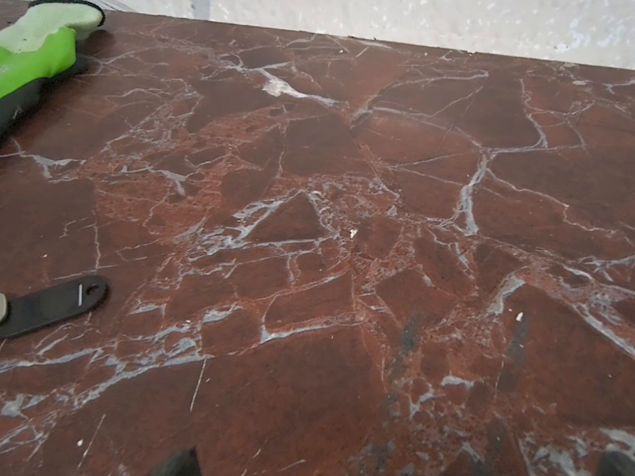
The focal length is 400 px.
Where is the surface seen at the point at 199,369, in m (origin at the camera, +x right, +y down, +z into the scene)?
(-0.052, 0.056, 0.197)

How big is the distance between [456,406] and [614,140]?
0.791 feet

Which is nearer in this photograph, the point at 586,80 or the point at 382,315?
the point at 382,315

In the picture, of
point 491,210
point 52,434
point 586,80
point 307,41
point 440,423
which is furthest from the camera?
point 307,41

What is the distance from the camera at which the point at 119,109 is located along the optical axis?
1.116 feet

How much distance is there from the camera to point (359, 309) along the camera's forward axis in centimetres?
20.6

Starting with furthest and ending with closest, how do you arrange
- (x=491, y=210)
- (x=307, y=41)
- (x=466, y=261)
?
(x=307, y=41), (x=491, y=210), (x=466, y=261)

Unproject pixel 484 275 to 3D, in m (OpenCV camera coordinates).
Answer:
(0.093, 0.020, 0.210)

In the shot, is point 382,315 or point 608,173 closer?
point 382,315

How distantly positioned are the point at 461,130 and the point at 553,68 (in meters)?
0.14

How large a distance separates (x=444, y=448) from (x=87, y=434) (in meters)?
0.15

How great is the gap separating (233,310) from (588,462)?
0.570 ft

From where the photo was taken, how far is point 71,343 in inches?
8.40

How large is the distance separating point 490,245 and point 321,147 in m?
0.14

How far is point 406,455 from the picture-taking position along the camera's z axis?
0.16m

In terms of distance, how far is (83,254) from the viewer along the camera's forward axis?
0.25 m

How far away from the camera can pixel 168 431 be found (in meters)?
0.18

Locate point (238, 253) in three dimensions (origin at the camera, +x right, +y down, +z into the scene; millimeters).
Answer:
(-42, 9, 238)

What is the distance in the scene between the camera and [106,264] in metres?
0.24

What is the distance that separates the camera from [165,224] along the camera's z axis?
258mm

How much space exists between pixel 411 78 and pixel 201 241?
0.22 meters

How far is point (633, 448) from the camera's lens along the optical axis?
14.8 cm

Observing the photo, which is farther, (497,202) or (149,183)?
(149,183)
